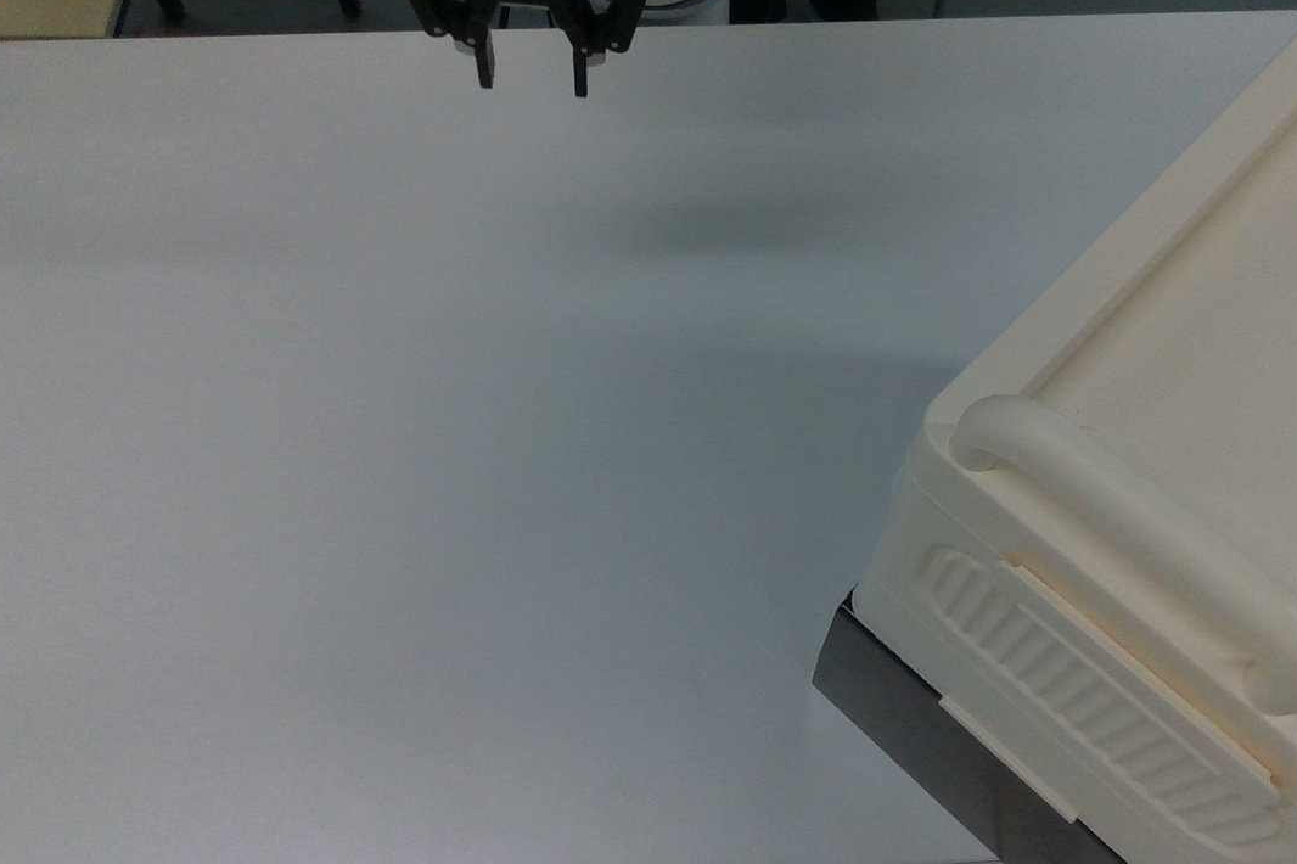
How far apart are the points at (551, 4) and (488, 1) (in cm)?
3.5
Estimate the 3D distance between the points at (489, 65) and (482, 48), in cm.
2.0
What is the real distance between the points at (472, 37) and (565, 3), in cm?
6.7
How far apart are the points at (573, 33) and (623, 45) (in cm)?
2.9
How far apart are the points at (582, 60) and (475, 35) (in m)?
0.062
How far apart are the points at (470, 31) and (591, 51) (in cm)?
7.0
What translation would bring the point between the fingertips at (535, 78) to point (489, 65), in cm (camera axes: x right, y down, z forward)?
-2.4, -0.2, -1.9
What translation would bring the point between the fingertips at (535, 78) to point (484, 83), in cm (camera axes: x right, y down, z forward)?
-2.9, 0.7, -1.1
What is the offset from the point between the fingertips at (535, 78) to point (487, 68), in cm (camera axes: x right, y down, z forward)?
-2.6, 0.0, -2.0
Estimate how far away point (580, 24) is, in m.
0.614
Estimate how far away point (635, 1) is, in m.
0.602
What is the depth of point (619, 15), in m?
0.612
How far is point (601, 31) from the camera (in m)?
0.632
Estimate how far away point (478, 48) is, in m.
0.639
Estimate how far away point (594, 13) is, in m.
0.638
